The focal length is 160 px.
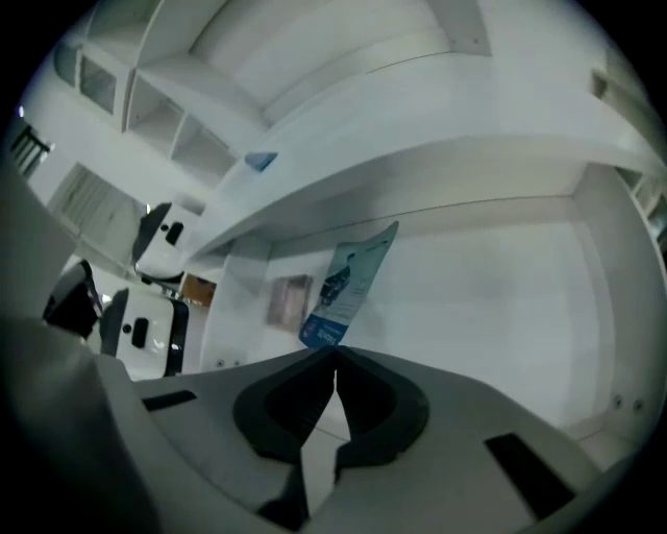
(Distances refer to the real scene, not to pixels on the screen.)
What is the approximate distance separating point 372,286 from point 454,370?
123 millimetres

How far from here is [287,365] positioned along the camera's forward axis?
0.07 metres

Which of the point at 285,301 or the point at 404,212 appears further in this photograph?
the point at 285,301

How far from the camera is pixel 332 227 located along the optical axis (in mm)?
250

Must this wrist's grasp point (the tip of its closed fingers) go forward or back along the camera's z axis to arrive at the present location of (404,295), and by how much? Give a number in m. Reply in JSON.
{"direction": "forward", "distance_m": 0.054}

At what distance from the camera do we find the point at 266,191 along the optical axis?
0.437 feet

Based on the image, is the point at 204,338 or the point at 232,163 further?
the point at 232,163

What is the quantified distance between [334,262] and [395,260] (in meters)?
0.09

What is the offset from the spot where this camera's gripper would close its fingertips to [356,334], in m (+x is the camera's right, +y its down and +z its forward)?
(0.032, 0.022, 0.061)

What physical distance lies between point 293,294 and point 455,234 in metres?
0.24

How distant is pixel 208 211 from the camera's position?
0.37 meters

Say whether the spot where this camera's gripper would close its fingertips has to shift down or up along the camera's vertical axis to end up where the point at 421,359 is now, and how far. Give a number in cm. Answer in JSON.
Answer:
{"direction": "down", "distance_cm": 3.5}

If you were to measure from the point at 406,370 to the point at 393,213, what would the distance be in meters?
0.19

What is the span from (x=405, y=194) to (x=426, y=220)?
43 millimetres

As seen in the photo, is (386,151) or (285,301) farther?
(285,301)

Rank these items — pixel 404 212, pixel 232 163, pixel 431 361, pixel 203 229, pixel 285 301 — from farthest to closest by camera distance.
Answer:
pixel 232 163
pixel 203 229
pixel 285 301
pixel 404 212
pixel 431 361

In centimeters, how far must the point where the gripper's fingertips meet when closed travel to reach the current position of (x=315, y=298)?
11.2

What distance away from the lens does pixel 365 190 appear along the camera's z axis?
0.17 m

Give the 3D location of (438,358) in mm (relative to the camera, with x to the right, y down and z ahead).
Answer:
(98, 86, 121)

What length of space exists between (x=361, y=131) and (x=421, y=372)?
0.15 meters

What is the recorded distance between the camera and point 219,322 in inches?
8.74

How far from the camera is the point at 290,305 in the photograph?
23.5 centimetres

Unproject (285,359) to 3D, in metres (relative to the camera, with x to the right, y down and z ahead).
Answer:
(-0.029, 0.054, 0.082)

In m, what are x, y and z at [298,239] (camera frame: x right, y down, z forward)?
(-0.069, -0.053, 0.292)

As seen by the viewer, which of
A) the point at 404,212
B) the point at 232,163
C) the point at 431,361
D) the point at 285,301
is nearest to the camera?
the point at 431,361

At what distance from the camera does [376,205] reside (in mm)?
192

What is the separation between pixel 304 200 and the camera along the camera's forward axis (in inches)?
4.18
